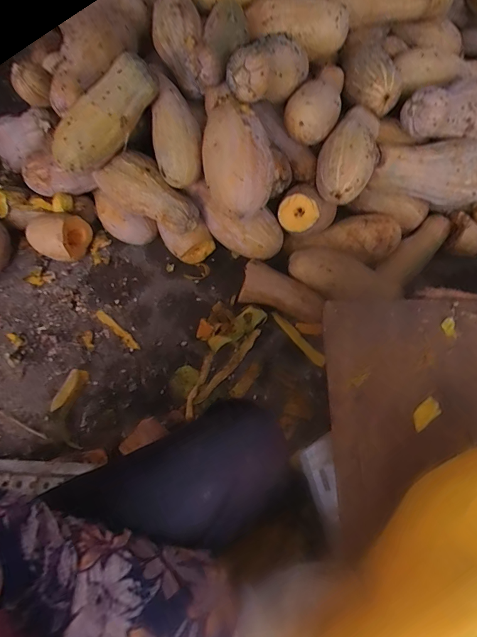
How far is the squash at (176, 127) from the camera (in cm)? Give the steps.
Opposite edges: (152, 65), (186, 188)
Real span: about 29.0 cm
Span in pixels = sqrt((186 - 152)^2 + (188 - 65)^2) = 128 px
Focal length: about 370 px
Depth = focal length * real span / span in pixels = 370 * 29.0 / 128 = 83.8 cm
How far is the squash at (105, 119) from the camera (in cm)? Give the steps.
Opposite edges: (150, 70), (58, 166)
Real span: about 29.3 cm
Span in pixels = sqrt((150 - 58)^2 + (166 - 70)^2) = 133 px
Depth = focal length * real span / span in pixels = 370 * 29.3 / 133 = 81.5 cm
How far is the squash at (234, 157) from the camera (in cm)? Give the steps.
Opposite edges: (228, 98), (248, 217)
Real span: about 26.2 cm
Span in pixels = sqrt((248 - 228)^2 + (217 - 98)^2) = 121 px
Depth = focal length * real span / span in pixels = 370 * 26.2 / 121 = 80.1 cm
